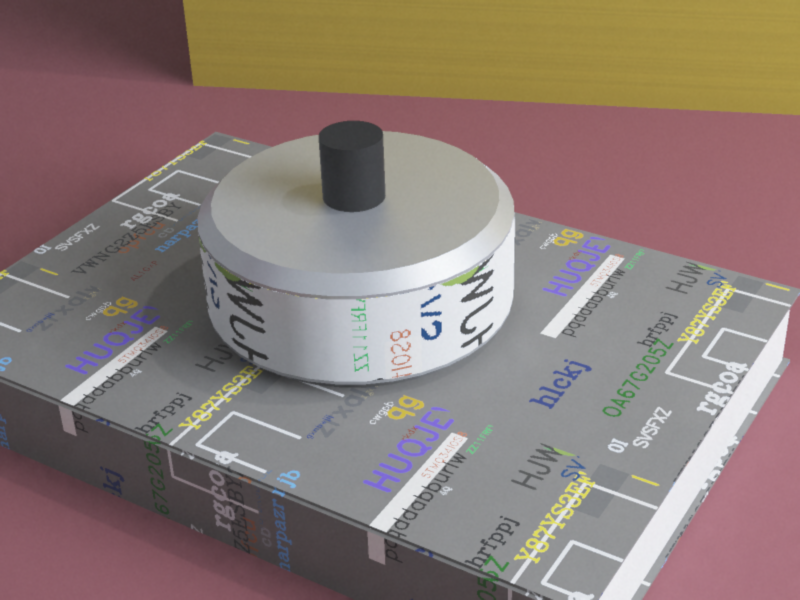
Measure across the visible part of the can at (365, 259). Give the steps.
Actual span ~ 8.1 cm
Opposite edges: (203, 269), (513, 251)
Span in pixels = sqrt((513 - 203)**2 + (269 - 251)**2) = 311 px
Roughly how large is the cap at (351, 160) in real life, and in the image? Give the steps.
Actual span ~ 2.4 cm
Opposite edges: (349, 121), (355, 211)
Span in pixels = sqrt((355 - 349)**2 + (211 - 121)**2) = 90 px
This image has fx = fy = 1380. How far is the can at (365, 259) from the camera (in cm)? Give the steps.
Depth = focal length * actual span / span in pixels = 1380 * 8.1 / 311 = 35.9 cm
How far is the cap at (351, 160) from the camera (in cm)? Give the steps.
Depth = focal length * actual span / span in pixels = 1380 * 2.4 / 90 = 36.8 cm
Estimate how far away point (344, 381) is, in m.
0.35
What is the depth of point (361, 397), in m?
0.35
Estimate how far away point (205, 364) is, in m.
0.37
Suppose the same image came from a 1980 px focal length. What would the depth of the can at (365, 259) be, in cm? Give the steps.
Depth = focal length * actual span / span in pixels = 1980 * 8.1 / 311 = 51.6 cm
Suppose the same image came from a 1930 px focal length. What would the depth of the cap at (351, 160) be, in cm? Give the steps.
Depth = focal length * actual span / span in pixels = 1930 * 2.4 / 90 = 51.5 cm
